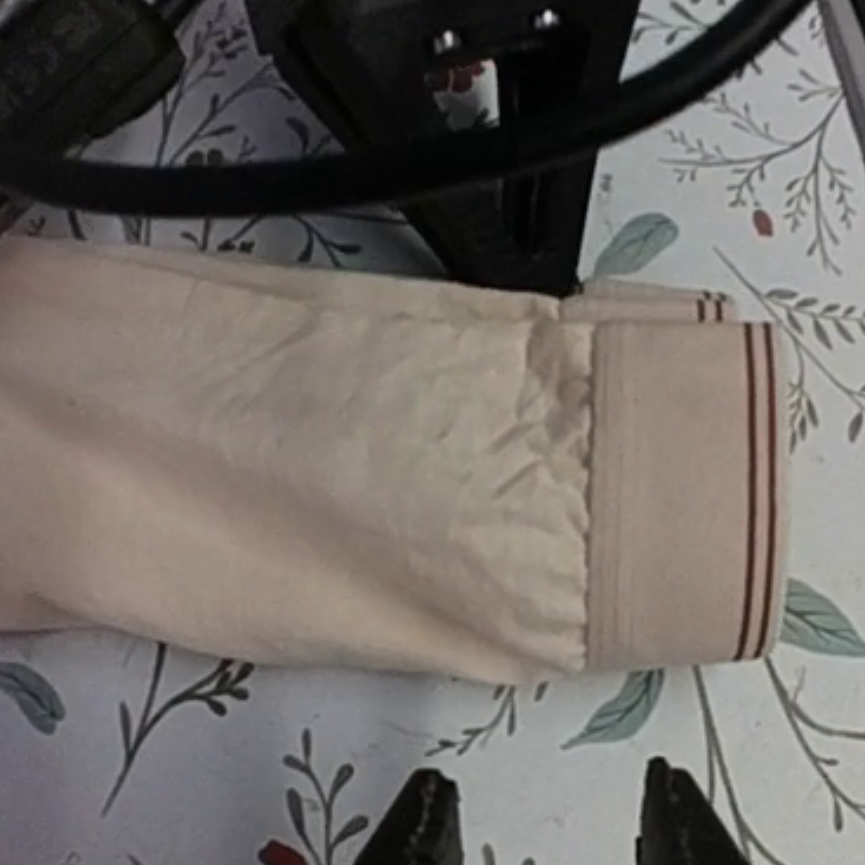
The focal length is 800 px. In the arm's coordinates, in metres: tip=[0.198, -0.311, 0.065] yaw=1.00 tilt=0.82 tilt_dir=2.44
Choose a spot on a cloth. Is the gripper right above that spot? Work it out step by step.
Cloth: at (222, 456)
Where the gripper would land: (511, 761)
Gap right in the image ≈ -0.060 m
Gap up in the image ≈ 0.058 m
Image right, in the arm's axes = (cos(yaw), sin(yaw)) = (cos(1.00), sin(1.00)) = (0.540, 0.841)
Image up, in the arm's axes = (-sin(yaw), cos(yaw)) = (-0.841, 0.540)
Move = gap right · image right + gap up · image up = -0.060 · (0.540, 0.841) + 0.058 · (-0.841, 0.540) = (-0.081, -0.019) m
Goal = tip + move = (0.198, -0.311) + (-0.081, -0.019) = (0.117, -0.330) m
Distance to move = √((-0.081)² + (-0.019)²) = 0.083 m
Lined up (within 0.02 m)? 0.083 ≥ 0.02, so no
